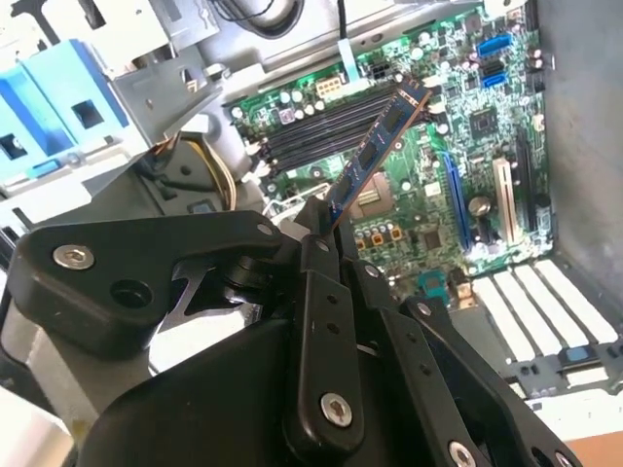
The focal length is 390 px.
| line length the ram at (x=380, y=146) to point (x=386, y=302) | 5.8 centimetres |
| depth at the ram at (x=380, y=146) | 13.7 centimetres |
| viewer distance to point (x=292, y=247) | 11.7 centimetres |
